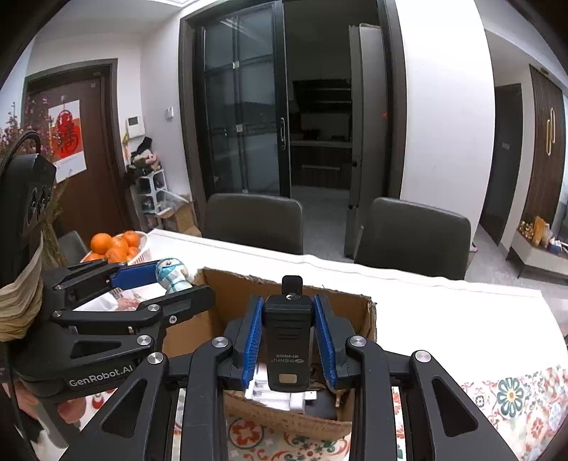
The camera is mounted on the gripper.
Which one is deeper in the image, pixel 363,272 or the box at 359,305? Pixel 363,272
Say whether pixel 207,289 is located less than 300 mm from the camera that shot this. Yes
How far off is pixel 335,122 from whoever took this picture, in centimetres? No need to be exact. 280 cm
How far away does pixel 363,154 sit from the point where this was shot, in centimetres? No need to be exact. 132 cm
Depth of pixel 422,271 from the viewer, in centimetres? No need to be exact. 60 cm
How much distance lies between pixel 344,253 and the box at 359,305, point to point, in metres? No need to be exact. 1.61 m
